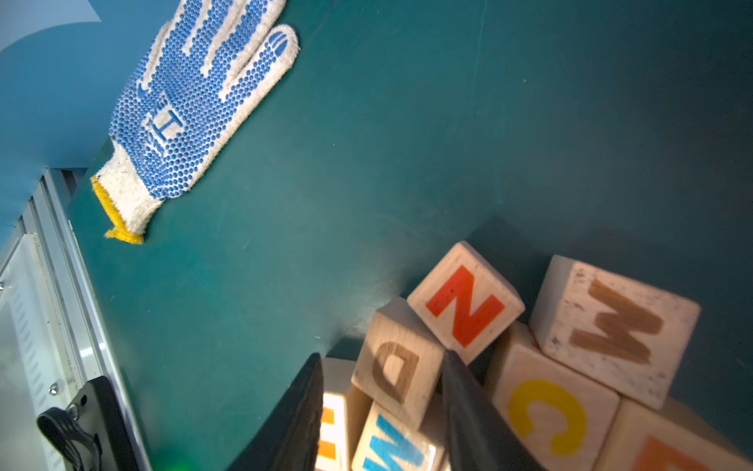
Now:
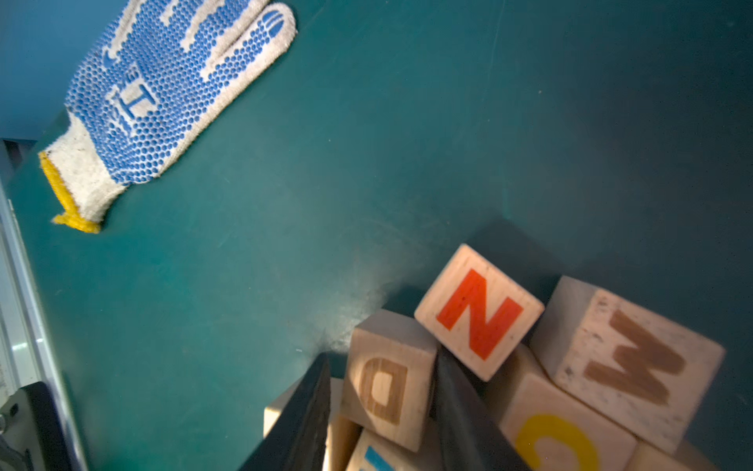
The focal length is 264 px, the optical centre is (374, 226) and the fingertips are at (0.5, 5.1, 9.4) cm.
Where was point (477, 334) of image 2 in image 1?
[460, 323]
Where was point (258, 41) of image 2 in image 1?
[266, 61]
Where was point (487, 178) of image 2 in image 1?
[479, 167]
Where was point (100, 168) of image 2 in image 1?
[141, 187]
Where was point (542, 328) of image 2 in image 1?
[539, 304]
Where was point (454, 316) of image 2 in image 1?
[442, 305]
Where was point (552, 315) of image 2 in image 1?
[545, 291]
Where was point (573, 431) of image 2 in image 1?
[561, 394]
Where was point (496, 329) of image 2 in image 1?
[478, 322]
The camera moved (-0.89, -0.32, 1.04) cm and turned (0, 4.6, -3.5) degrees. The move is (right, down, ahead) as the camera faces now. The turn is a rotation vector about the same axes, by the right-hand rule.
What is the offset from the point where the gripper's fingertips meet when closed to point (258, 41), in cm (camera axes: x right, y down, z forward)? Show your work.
In image 1: (266, 61)
Lens distortion: small
Without the rotation = (266, 61) rotated by (0, -4.6, 3.5) degrees = (251, 48)
Shift in x = 251 − 258 = -7 px, too small to triangulate
Depth ≈ 15.2 cm
Right of the camera ≈ -6.7 cm
Down from the camera ≈ -9.9 cm
Offset = (right, down, depth) − fingertips = (-6.7, -9.9, 15.2) − (0.5, 5.1, 9.4) = (-7.2, -15.0, 5.8) cm
Would the fingertips close on that exact spot? no
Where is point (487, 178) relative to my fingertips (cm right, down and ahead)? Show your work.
In image 1: (479, 167)
Lens distortion: small
Without the rotation = (479, 167) rotated by (0, -4.6, 3.5) degrees = (458, 174)
Shift in x = 458 − 487 = -29 px
Pixels from centre = 458 − 374 = 84 px
Depth = (focal length × move right − pixels from centre × move ahead) / shift = (264 × (-0.89) − 84 × 1.04) / (-29) = (-234.96 − 87.36) / (-29) = -322.32 / (-29) = 11.1 cm
Right of the camera = (x − centre x) × depth / focal length = (487 − 374) × 11.1 / 264 = 4.8 cm
Down from the camera = (y − centre y) × depth / focal length = (178 − 226) × 11.1 / 264 = -2.0 cm
Offset = (right, down, depth) − fingertips = (4.8, -2.0, 11.1) − (0.5, 5.1, 9.4) = (4.3, -7.1, 1.7) cm
Would the fingertips close on that exact spot? no
